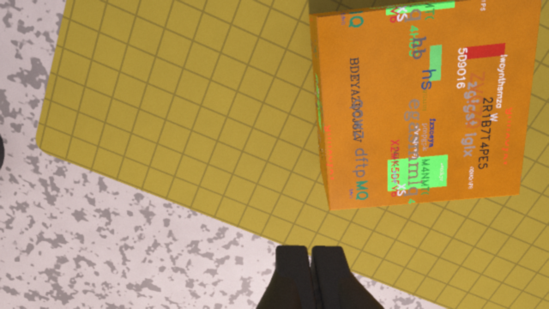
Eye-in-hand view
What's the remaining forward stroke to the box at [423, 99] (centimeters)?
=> It's 16.7cm.
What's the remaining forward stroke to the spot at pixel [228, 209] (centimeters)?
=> It's 25.8cm.
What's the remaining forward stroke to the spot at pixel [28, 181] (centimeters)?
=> It's 26.5cm.
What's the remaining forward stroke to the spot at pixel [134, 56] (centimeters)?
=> It's 25.4cm.
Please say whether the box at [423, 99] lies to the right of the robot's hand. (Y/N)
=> Y
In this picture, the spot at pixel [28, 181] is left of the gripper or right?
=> Easy: left.
